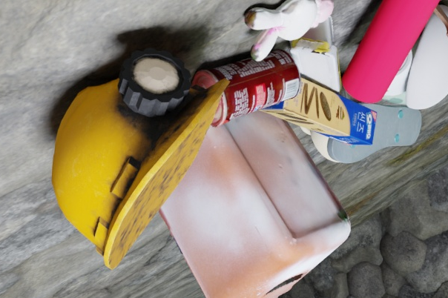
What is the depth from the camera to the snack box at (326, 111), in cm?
100.1
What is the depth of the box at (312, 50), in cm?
96.3
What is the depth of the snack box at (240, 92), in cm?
86.1
